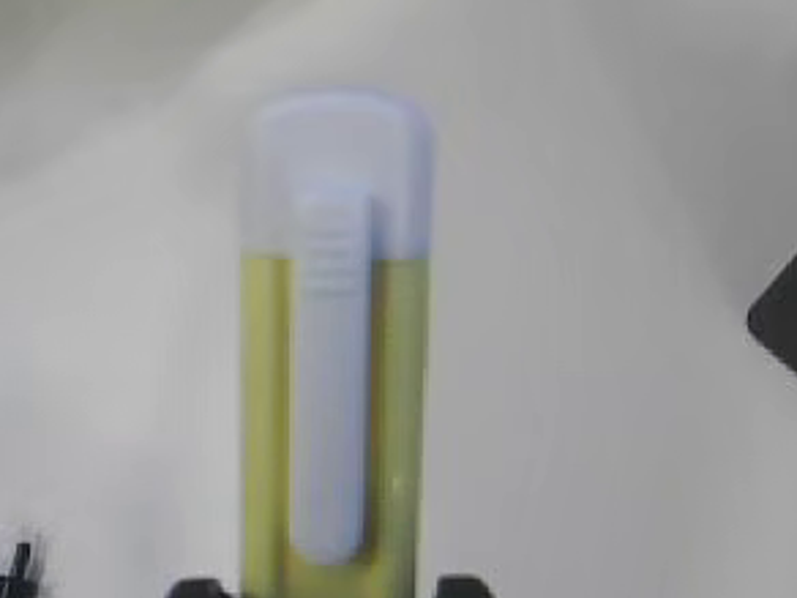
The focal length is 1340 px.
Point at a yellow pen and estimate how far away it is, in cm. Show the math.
Pixel: (337, 192)
Endpoints: (245, 567), (414, 568)
Size in the image = sqrt((414 - 245)**2 + (568 - 567)**2) = 169 px
True size ~ 1.4 cm
Distance from the camera = focal length * true size / size in the image = 1340 * 1.4 / 169 = 11.1 cm
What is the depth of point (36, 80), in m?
0.38
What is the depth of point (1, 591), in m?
0.34
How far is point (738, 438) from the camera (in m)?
0.34
